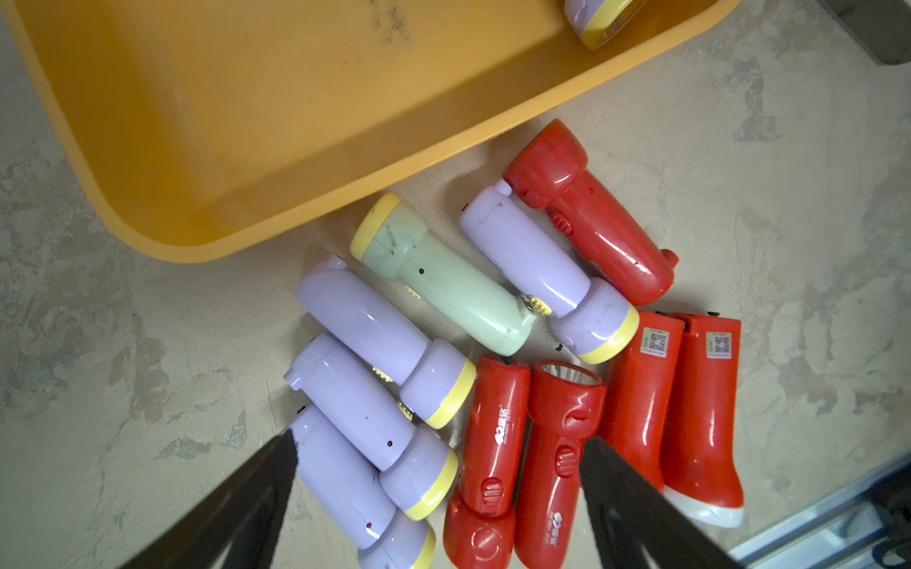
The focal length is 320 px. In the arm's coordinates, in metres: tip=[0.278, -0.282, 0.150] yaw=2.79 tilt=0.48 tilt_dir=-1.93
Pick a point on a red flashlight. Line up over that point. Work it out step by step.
Red flashlight: pixel (548, 176)
Spot straight below the gripper: (442, 368)
Gap right in the picture ~ 0.064 m
Gap up in the picture ~ 0.105 m
Picture right, in the arm's axes = (cos(yaw), sin(yaw)) = (cos(2.79), sin(2.79)) = (-0.939, 0.344)
Picture up, in the arm's axes = (-sin(yaw), cos(yaw)) = (-0.344, -0.939)
Move = gap right * picture right + gap up * picture up = 0.064 * (-0.939, 0.344) + 0.105 * (-0.344, -0.939) = (-0.096, -0.077) m
Goal = tip + move = (0.278, -0.282) + (-0.096, -0.077) = (0.182, -0.359) m
Distance to move = sqrt((-0.096)**2 + (-0.077)**2) = 0.123 m
Lined up before moving (within 0.02 m)? 0.123 >= 0.02, so no
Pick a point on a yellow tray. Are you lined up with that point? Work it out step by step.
Yellow tray: pixel (235, 115)
Spot straight below the gripper: (442, 368)
Gap right in the picture ~ -0.139 m
Gap up in the picture ~ 0.156 m
Picture right, in the arm's axes = (cos(yaw), sin(yaw)) = (cos(2.79), sin(2.79)) = (-0.939, 0.344)
Picture up, in the arm's axes = (-sin(yaw), cos(yaw)) = (-0.344, -0.939)
Move = gap right * picture right + gap up * picture up = -0.139 * (-0.939, 0.344) + 0.156 * (-0.344, -0.939) = (0.077, -0.194) m
Goal = tip + move = (0.278, -0.282) + (0.077, -0.194) = (0.355, -0.476) m
Distance to move = sqrt(0.077**2 + (-0.194)**2) = 0.209 m
Lined up (within 0.02 m)? 0.209 >= 0.02, so no
